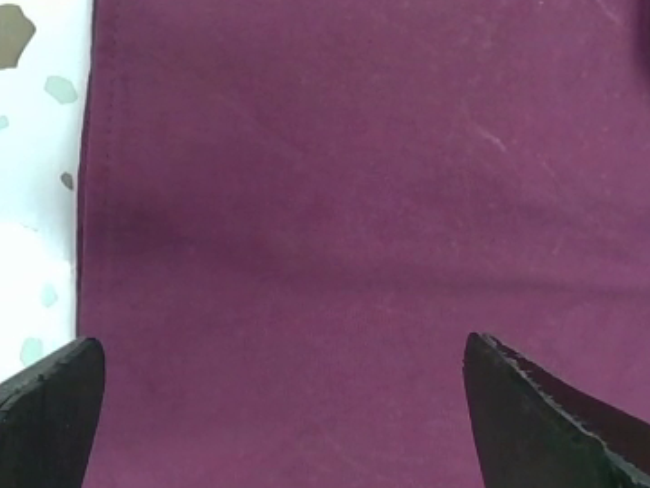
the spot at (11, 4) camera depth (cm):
18.3
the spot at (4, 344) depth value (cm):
21.1
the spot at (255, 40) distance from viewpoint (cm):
19.9
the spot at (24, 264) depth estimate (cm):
20.6
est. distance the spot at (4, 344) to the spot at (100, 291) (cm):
3.3
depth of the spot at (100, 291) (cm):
21.2
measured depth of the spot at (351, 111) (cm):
21.2
